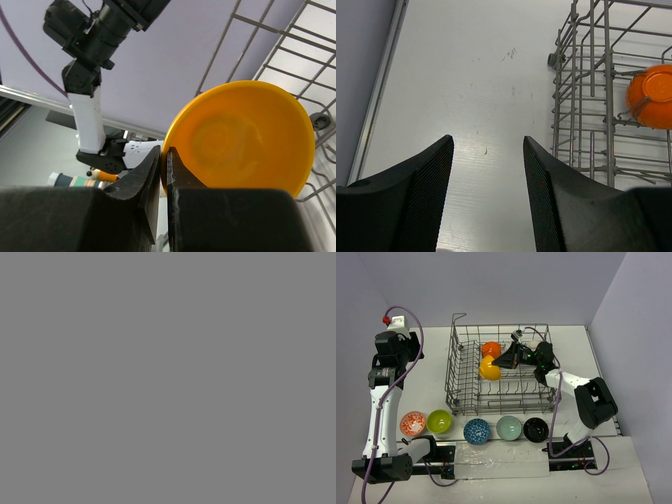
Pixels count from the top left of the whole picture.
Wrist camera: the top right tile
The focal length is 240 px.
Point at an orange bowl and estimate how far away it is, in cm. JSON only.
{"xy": [661, 95], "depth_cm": 37.4}
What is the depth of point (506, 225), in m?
0.42
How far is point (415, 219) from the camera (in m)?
0.08
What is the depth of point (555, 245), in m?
0.07
